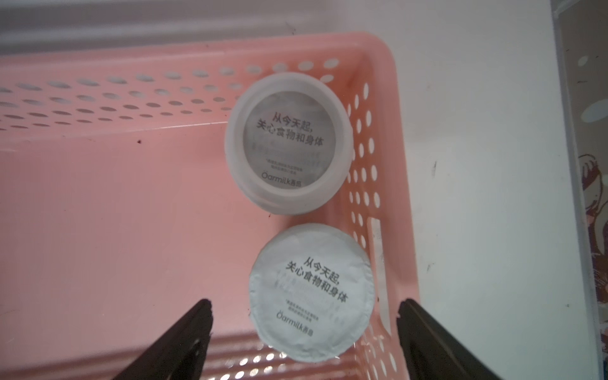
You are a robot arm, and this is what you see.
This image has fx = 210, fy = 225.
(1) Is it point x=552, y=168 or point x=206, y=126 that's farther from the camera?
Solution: point x=552, y=168
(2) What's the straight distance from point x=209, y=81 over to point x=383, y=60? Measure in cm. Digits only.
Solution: 9.7
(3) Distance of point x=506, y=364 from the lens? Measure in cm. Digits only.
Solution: 20.3
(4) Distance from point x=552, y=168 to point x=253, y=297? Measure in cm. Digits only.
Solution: 29.7
